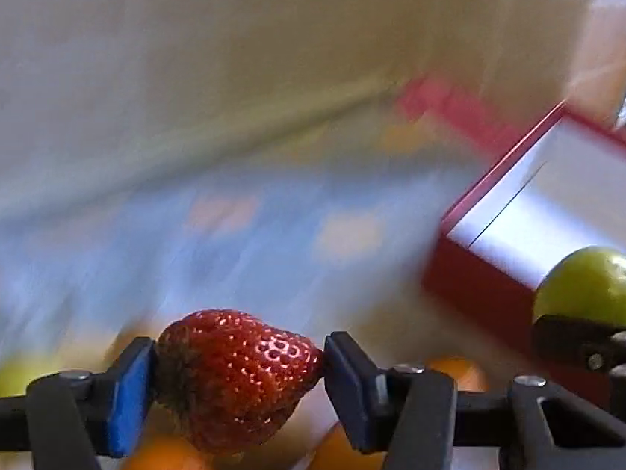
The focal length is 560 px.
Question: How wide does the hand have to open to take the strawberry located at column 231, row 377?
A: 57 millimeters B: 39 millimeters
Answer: B

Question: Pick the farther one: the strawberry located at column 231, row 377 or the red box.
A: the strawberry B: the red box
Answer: B

